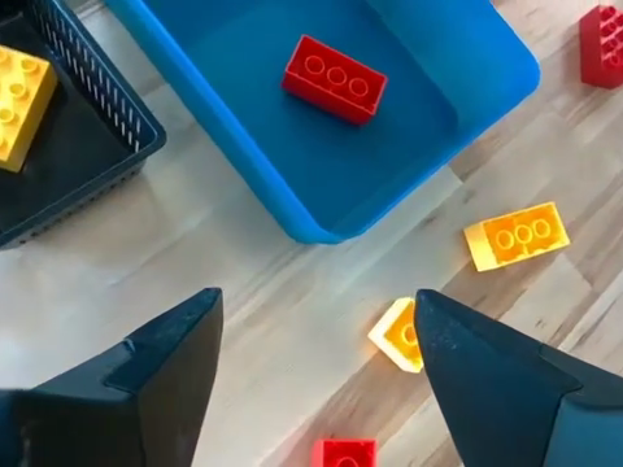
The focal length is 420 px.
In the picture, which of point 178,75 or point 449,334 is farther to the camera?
point 178,75

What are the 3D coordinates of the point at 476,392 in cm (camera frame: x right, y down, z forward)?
(3.1, 3.0, 8.0)

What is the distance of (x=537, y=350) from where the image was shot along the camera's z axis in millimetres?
73

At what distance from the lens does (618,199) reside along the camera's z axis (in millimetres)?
356

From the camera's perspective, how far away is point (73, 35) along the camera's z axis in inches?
8.58

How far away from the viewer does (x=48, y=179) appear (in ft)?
0.784

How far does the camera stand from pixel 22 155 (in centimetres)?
23.3

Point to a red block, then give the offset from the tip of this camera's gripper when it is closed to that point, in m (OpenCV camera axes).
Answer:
[334, 78], offset (0.011, -0.125, 0.178)

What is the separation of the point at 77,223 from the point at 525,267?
0.307 meters

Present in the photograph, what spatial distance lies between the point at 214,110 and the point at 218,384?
15.5 centimetres

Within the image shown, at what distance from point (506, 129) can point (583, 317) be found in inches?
6.08

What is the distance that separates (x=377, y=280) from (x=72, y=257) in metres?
0.189

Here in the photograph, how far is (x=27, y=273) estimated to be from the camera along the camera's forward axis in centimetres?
22.7

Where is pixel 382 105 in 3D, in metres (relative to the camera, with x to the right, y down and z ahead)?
(0.052, -0.094, 0.314)

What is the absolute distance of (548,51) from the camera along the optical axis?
1.226 feet

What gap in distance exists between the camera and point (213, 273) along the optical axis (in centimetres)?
25.6

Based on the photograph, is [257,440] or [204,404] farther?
[257,440]

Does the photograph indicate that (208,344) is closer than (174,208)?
Yes
